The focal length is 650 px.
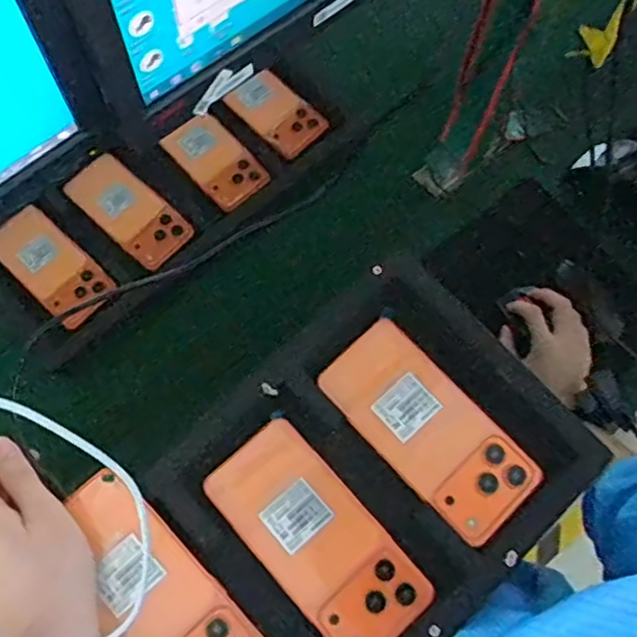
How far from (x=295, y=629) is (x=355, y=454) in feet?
0.40

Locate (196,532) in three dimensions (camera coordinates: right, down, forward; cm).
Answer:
(-8.3, 14.5, 44.2)

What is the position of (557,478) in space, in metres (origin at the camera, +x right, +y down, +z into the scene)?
(0.165, 0.111, 0.448)

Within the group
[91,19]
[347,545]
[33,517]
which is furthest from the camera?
[347,545]

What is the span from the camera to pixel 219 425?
464mm

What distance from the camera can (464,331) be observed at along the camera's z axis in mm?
481

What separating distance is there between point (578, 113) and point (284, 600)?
1.898ft

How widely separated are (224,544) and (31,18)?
0.33m

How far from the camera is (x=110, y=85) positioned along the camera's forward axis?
308 mm

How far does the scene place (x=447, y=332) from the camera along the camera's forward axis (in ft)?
1.58

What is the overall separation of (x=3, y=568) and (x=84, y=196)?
51.4cm

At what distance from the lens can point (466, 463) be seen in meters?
0.46

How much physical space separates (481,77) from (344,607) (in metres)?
0.55

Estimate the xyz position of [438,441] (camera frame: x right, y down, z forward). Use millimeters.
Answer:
(86, 88, 462)

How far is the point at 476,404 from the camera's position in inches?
18.52

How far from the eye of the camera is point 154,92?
32.8 cm

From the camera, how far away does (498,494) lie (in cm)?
44.8

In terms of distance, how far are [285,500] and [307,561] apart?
0.139 feet

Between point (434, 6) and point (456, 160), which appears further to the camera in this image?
point (456, 160)

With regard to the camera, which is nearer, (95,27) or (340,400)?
(95,27)

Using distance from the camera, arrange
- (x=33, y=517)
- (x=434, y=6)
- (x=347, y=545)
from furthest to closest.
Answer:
1. (x=434, y=6)
2. (x=347, y=545)
3. (x=33, y=517)

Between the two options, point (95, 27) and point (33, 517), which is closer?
point (95, 27)

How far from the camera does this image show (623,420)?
24.75 inches
